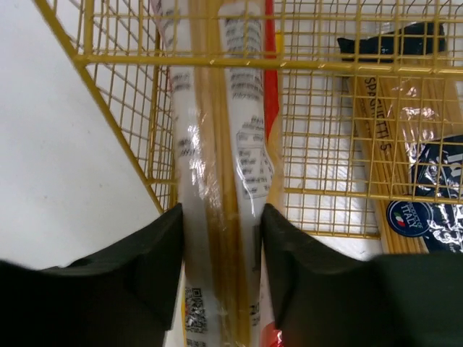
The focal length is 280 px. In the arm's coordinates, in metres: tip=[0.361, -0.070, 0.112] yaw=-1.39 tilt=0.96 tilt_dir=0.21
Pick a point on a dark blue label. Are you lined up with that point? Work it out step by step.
Dark blue label: pixel (441, 220)
Going straight down, the gripper lands at: (222, 208)
Gap right in the image ≈ 0.152 m
Gap up in the image ≈ -0.012 m
Image right, in the arm's axes = (cos(yaw), sin(yaw)) = (cos(-1.39), sin(-1.39)) = (0.180, -0.984)
Image up, in the arm's axes = (-sin(yaw), cos(yaw)) = (0.984, 0.180)
Move = gap right · image right + gap up · image up = 0.152 · (0.180, -0.984) + (-0.012) · (0.984, 0.180) = (0.016, -0.152) m
Goal = tip + move = (0.361, -0.070) + (0.016, -0.152) = (0.377, -0.222) m
Length of the move = √(0.016² + (-0.152)²) = 0.153 m
Lined up (within 0.02 m)? 0.153 ≥ 0.02, so no
